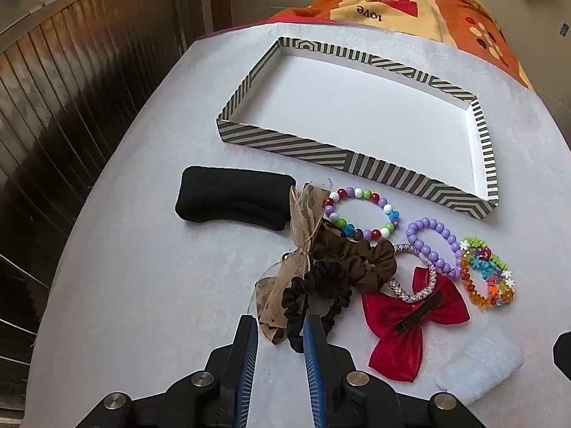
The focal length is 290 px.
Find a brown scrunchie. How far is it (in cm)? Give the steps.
Position in the image: (371, 266)
Edges: (312, 246), (395, 272)
Span in pixels = √((395 − 312)² + (272 − 246)²) = 87 px
Physical span ≈ 7.2 cm
Distance = focal length × physical span / span in pixels = 290 × 7.2 / 87 = 24.0 cm
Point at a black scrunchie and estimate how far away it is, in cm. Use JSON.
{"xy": [327, 278], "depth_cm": 21.5}
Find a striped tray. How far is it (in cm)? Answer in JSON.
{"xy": [478, 204], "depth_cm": 26.5}
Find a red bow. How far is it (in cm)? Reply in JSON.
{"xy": [397, 355], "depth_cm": 20.4}
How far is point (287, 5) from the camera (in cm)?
61.6
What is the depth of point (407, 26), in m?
0.397
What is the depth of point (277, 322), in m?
0.212
